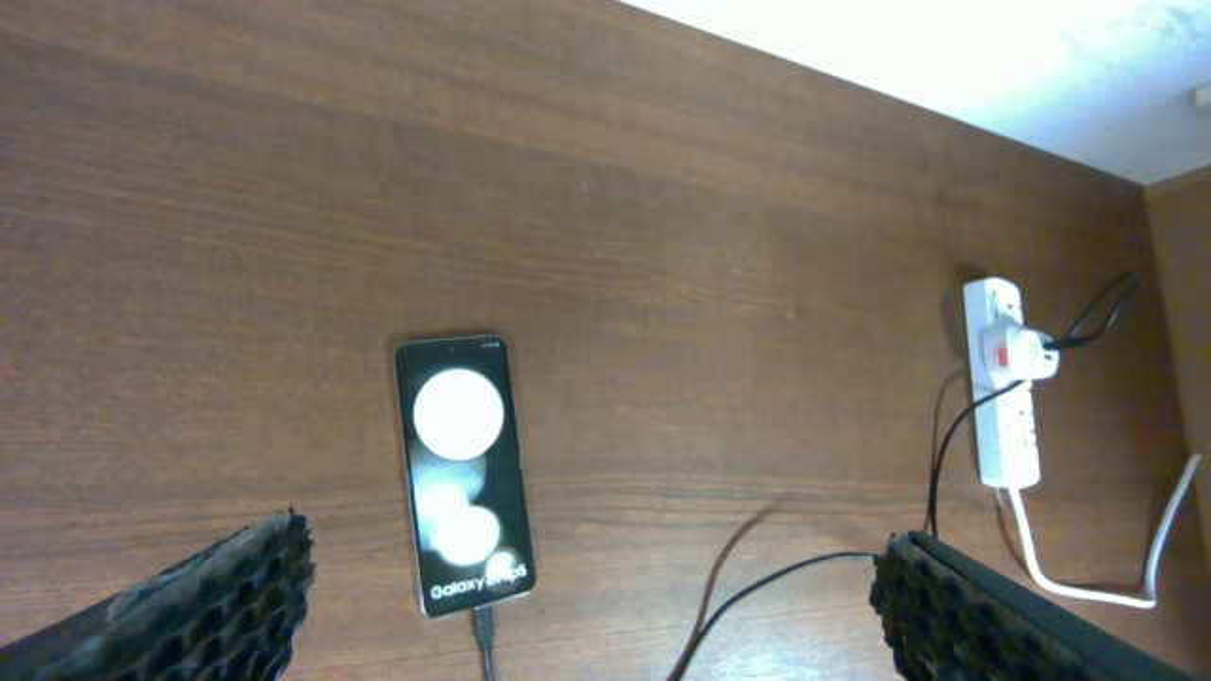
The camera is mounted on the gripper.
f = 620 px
Operator: If the phone were turned to face the socket, would it be facing to the left or right in the photo?
Robot: right
Operator: If the camera's view of one object were obstructed by the other after lining them up, which would be doing the obstructing, the phone or the socket?
Robot: the phone
Operator: To narrow the gap between the phone and the socket by nudging only the socket, which side of the socket do you touch, right or left, in the camera's view?
Robot: right
Operator: If the phone is ranked as more distant from the camera than the socket, is that ranking correct or wrong?
Robot: wrong
